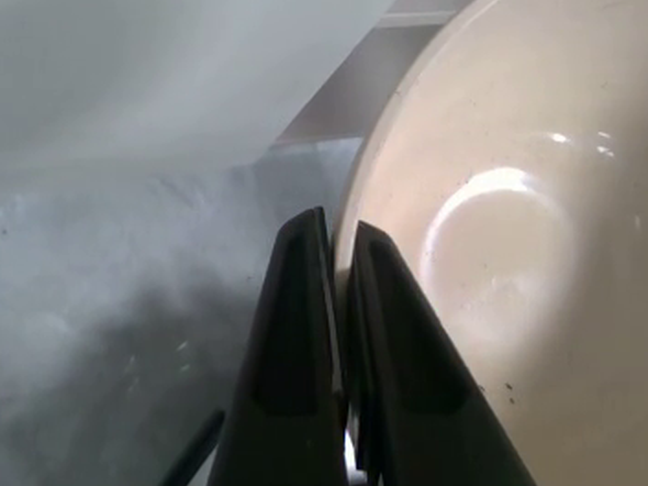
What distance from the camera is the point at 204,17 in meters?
0.287

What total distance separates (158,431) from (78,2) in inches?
23.96

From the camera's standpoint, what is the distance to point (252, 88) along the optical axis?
40.8 cm

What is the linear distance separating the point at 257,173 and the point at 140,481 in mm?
433

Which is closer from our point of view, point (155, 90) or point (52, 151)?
point (155, 90)

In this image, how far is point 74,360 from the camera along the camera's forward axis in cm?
70.7

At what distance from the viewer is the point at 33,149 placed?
0.423 metres

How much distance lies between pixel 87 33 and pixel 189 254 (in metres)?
0.513

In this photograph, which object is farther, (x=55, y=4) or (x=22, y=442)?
(x=22, y=442)

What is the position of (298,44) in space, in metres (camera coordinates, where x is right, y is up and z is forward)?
(-0.015, 0.117, 0.351)

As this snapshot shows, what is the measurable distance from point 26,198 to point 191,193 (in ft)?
0.671

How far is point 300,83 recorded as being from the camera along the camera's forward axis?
419 millimetres

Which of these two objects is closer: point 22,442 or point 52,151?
point 52,151

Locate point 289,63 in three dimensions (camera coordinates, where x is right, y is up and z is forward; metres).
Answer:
(-0.022, 0.113, 0.374)

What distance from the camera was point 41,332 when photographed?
0.696m

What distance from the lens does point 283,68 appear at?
0.382m

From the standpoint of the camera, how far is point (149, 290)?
746mm
